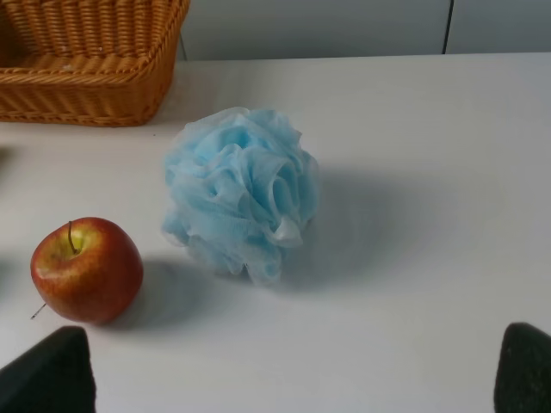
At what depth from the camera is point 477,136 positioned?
54.8cm

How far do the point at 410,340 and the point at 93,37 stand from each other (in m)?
0.556

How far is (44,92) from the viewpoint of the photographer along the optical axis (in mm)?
555

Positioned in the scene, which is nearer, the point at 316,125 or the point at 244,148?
the point at 244,148

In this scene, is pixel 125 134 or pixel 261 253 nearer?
pixel 261 253

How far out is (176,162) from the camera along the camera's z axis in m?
0.437

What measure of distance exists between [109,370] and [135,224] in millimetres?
147

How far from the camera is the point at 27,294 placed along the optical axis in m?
0.456

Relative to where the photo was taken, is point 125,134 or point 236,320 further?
point 125,134

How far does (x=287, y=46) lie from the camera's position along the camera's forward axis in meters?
0.731

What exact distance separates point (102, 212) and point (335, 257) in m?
0.233

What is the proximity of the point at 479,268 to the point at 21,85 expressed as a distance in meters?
0.475

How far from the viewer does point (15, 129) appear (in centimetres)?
61.2

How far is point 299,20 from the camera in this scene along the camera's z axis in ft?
2.310

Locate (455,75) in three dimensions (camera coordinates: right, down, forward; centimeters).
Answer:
(21.0, -15.6, 62.2)

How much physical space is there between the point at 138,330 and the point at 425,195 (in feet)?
0.934

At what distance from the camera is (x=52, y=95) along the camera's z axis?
55.8 centimetres

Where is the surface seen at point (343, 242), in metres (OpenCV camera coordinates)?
(0.058, 0.031, 0.467)

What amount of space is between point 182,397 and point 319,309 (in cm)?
12.4

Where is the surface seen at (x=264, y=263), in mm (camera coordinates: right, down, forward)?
(-10, 44, 414)

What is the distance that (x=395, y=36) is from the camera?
27.77 inches
